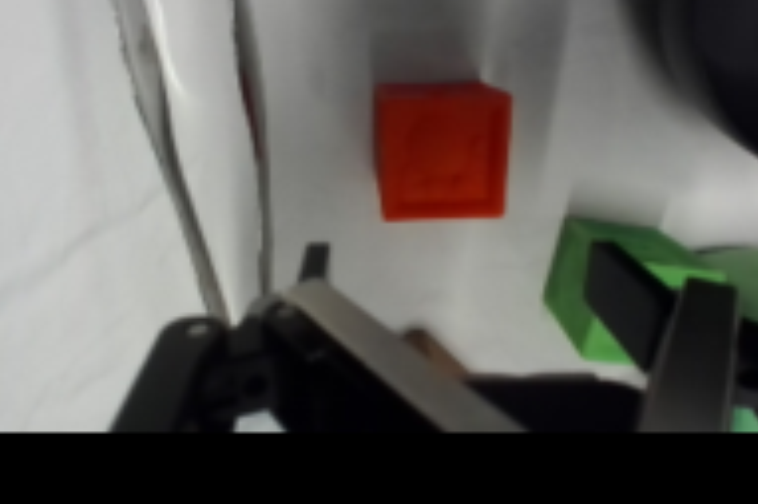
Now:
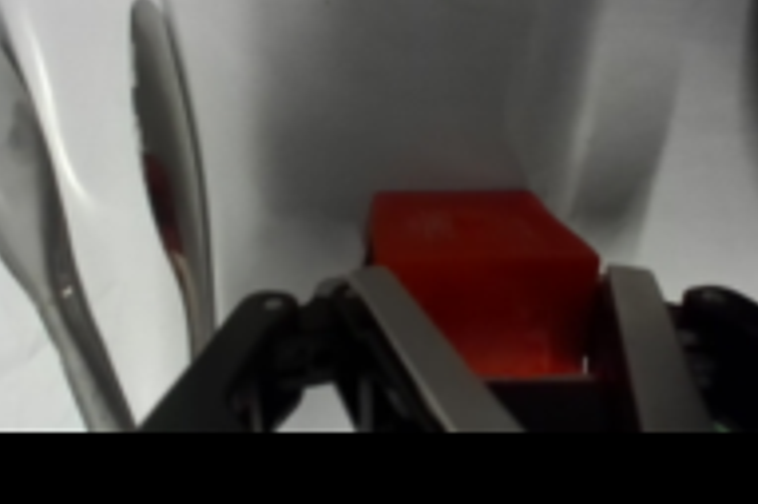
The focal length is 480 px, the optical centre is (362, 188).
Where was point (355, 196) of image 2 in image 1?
[364, 87]
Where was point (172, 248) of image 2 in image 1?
[249, 113]
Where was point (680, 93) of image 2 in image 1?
[576, 9]
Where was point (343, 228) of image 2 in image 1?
[356, 110]
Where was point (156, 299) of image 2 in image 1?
[229, 166]
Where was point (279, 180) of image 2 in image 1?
[313, 77]
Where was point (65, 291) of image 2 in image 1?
[170, 156]
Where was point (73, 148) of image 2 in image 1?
[176, 57]
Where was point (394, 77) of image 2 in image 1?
[388, 3]
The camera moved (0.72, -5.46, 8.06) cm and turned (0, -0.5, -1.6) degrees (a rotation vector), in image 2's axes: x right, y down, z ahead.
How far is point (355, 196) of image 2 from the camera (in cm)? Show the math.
Match in image 1: (364, 87)
Lens distortion: small
Without the rotation = (364, 87) rotated by (0, 0.5, 1.6) degrees = (371, 87)
Shift in y = 87 - 196 = -109 px
Pixels from centre = 87 - 188 = -101 px
Depth = (focal length * move down - pixels from centre * move ahead) / shift = (480 * (-5.46) - (-101) * 8.06) / (-109) = (-2620.8 - (-814.06)) / (-109) = -1806.74 / (-109) = 16.6 cm
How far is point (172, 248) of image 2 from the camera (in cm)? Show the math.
Match in image 1: (249, 113)
Lens distortion: small
Without the rotation = (249, 113) rotated by (0, 0.5, 1.6) degrees = (256, 110)
Shift in y = 110 - 248 = -138 px
Pixels from centre = 110 - 188 = -78 px
Depth = (focal length * move down - pixels from centre * move ahead) / shift = (480 * (-5.46) - (-78) * 8.06) / (-138) = (-2620.8 - (-628.68)) / (-138) = -1992.12 / (-138) = 14.4 cm
